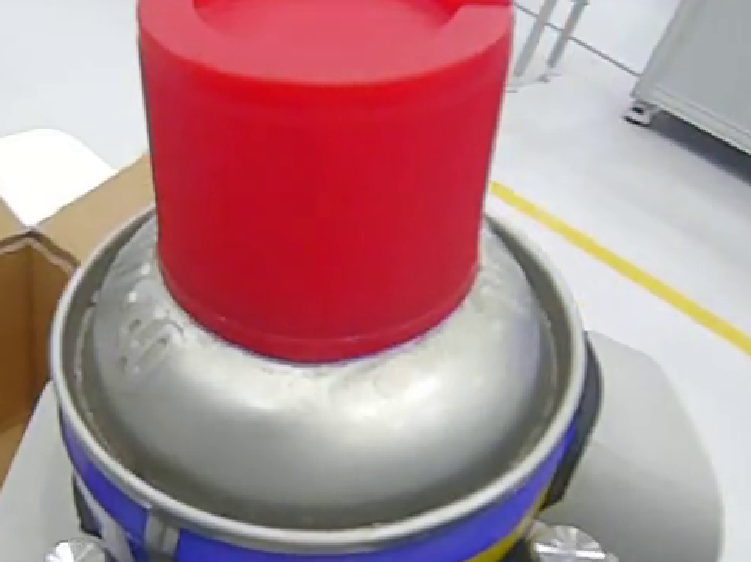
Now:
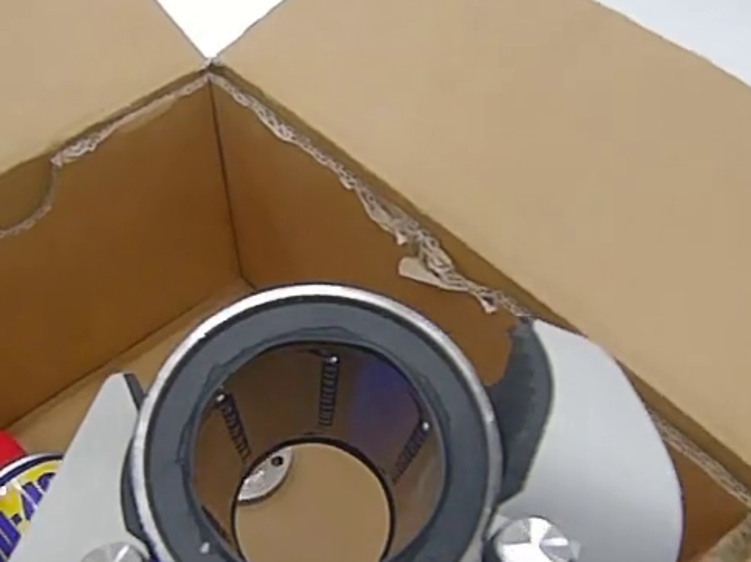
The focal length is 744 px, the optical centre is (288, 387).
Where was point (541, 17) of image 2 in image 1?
hidden
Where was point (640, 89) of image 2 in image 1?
hidden
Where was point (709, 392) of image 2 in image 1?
hidden
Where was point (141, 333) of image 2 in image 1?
out of view
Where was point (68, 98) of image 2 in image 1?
out of view
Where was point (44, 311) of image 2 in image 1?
out of view
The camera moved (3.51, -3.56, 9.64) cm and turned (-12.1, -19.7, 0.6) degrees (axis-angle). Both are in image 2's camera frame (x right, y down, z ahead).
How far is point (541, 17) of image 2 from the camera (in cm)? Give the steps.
Same point in image 1: hidden, so can't triangulate
Depth by eye ≈ 30.8 cm
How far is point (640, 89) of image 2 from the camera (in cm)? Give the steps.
Same point in image 1: hidden, so can't triangulate
Depth by eye ≈ 28.2 cm
